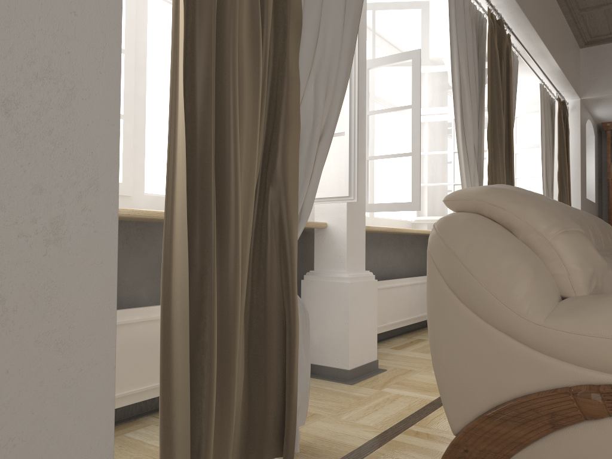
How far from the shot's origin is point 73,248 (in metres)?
0.92

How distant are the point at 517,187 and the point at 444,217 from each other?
0.97 ft

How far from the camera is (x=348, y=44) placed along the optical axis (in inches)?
80.5

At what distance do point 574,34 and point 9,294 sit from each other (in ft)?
19.6

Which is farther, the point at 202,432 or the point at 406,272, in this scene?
the point at 406,272

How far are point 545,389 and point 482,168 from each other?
7.45 ft

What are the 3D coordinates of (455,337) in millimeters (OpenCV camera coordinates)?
(455, 328, 1609)

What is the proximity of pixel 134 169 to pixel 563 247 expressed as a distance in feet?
5.42

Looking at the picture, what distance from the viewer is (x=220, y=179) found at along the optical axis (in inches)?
53.8

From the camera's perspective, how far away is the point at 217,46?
1387 mm

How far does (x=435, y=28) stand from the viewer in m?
3.95

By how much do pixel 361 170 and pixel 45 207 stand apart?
6.98ft

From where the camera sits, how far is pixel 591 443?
138cm

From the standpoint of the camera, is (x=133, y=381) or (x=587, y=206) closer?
(x=133, y=381)

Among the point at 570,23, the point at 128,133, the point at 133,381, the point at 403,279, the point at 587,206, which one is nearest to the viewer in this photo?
the point at 133,381

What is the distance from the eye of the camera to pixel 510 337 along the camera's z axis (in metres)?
1.52

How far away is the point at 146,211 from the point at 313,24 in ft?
2.85

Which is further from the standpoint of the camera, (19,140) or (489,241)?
(489,241)

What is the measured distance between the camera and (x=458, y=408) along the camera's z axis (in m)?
1.59

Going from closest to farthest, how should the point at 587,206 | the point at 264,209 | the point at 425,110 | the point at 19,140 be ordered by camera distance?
1. the point at 19,140
2. the point at 264,209
3. the point at 425,110
4. the point at 587,206

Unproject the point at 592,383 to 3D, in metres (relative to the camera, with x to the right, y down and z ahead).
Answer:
(0.75, 0.40, 1.39)

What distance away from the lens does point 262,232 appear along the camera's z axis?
160cm

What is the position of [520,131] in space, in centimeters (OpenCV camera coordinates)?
(248, -113, 614)
